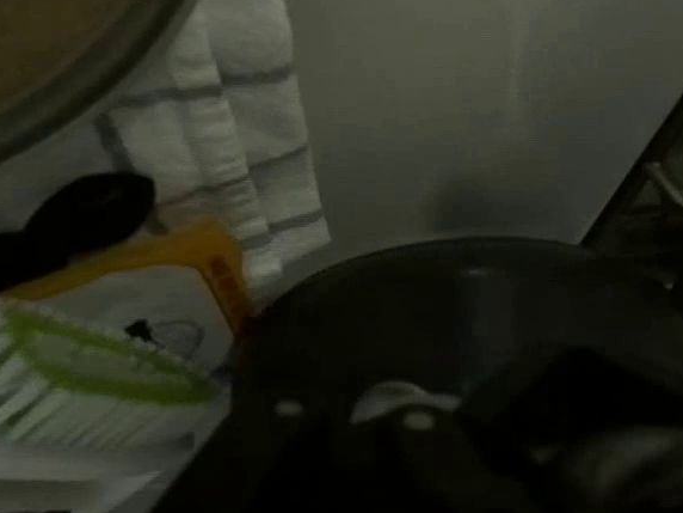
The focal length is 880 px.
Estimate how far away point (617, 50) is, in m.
0.290
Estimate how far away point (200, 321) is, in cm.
25.2
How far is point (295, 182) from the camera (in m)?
0.231
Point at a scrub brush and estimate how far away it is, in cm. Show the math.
Pixel: (42, 397)
Edges: (34, 479), (83, 322)
Size in the image = √((83 - 34)² + (479 - 322)²) = 164 px
Real size ≈ 3.8 cm
Distance = focal length × real size / size in the image = 880 × 3.8 / 164 = 20.4 cm
